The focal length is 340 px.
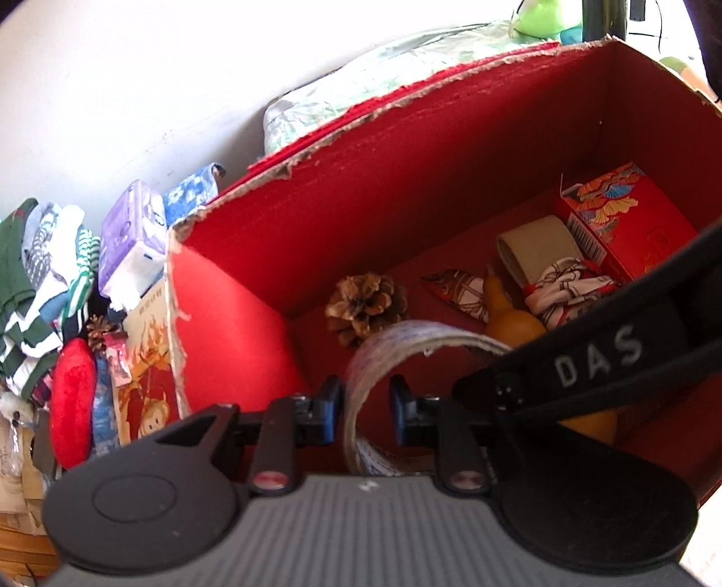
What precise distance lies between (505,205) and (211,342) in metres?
0.215

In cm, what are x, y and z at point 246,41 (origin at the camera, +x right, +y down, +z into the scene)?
(-18.2, -37.5, 35.3)

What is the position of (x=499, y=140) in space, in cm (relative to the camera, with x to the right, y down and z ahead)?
(7.6, -9.6, 17.4)

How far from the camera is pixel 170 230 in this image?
0.462ft

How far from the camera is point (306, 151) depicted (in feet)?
0.453

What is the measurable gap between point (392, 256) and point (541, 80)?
0.155 metres

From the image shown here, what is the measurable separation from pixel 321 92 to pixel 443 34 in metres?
0.216

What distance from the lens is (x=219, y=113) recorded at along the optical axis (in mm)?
439

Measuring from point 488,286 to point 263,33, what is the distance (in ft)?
1.527

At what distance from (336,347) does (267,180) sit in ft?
0.431

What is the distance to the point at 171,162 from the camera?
0.476 m

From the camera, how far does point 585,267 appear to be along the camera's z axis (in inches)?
6.58

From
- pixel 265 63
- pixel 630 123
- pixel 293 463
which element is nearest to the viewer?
pixel 293 463

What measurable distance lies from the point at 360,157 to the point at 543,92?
11.8 cm

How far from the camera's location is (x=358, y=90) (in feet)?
1.217

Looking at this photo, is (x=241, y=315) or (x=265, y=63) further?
(x=265, y=63)

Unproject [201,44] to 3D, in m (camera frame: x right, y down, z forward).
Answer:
(-0.246, -0.368, 0.329)

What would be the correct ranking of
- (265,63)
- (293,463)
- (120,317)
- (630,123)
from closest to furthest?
(293,463) < (630,123) < (120,317) < (265,63)

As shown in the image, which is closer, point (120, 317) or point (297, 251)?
point (297, 251)

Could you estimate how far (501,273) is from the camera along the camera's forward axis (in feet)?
0.725

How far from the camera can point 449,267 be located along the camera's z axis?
0.234m

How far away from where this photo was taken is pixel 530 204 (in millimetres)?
234

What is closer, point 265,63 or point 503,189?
point 503,189
